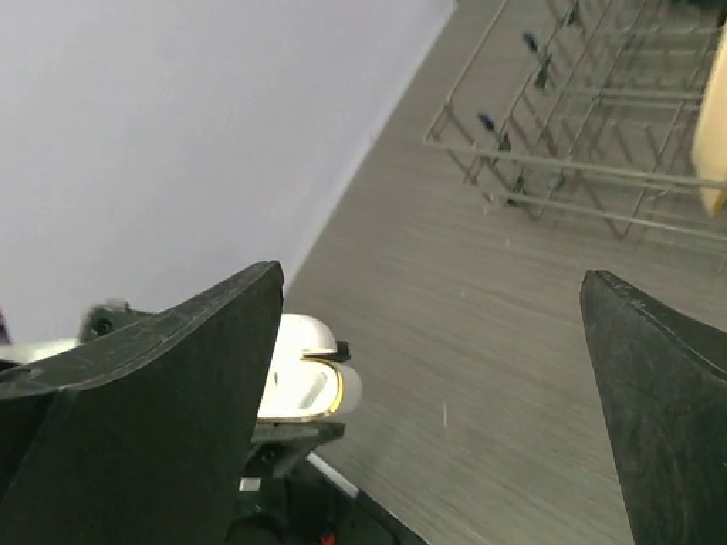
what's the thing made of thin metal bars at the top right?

It's a wire rack.

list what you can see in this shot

Two dark gripper fingers, a small white rounded case with a gold-coloured rim, a metal wire rack, part of a yellowish object at the right edge, a grey wood-look surface and a pale wall.

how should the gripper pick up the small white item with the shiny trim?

Grip gently by the sides, don't squeeze hard.

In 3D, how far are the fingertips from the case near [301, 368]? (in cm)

8.9

